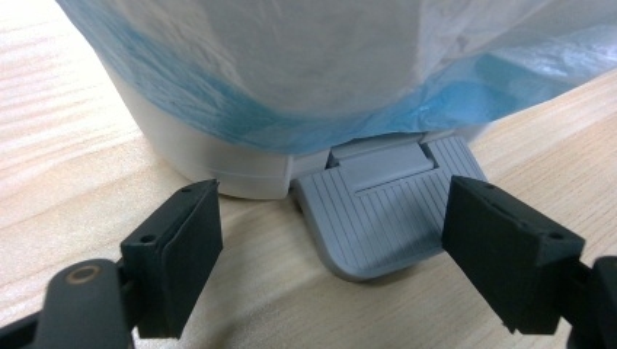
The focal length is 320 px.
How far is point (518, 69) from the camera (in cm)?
8.0
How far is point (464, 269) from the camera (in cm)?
8.4
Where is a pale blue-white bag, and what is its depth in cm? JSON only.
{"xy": [294, 76], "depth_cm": 6.0}
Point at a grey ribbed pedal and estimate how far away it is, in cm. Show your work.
Pixel: (373, 201)
Opposite edges: (313, 229), (477, 165)
Span in the image = sqrt((477 - 313)^2 + (229 - 165)^2) = 176 px
True span ≈ 6.2 cm
Depth = focal length * true span / span in the image = 320 * 6.2 / 176 = 11.3 cm
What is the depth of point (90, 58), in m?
0.153
